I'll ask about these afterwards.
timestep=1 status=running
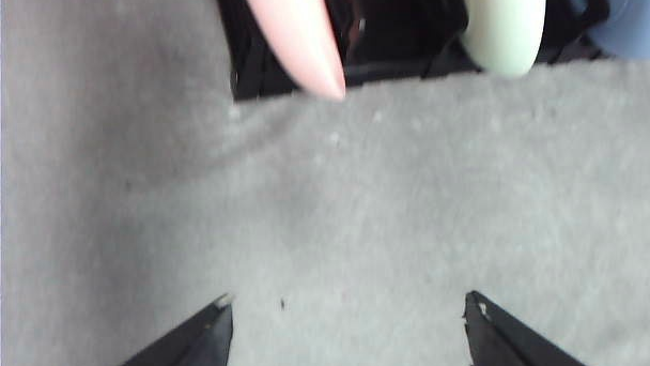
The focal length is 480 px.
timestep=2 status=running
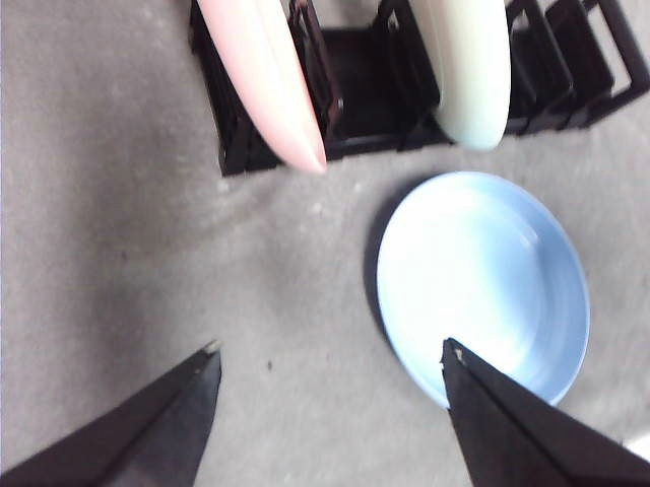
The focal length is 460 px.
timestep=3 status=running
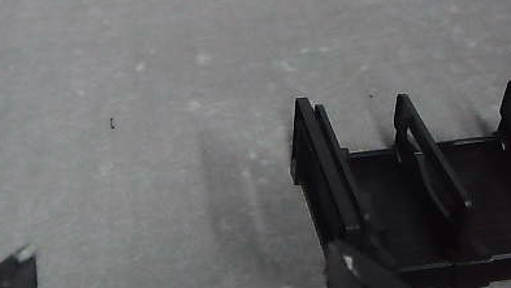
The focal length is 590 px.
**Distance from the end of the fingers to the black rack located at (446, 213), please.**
Close to 31.4 centimeters.

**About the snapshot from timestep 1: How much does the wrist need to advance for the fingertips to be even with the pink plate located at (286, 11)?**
It's 14.8 centimeters.

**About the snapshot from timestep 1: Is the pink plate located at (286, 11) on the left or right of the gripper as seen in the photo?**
The pink plate located at (286, 11)? left.

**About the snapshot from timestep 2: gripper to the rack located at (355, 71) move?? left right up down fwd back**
Approximately 1.9 centimeters right, 7.1 centimeters up and 33.3 centimeters forward.

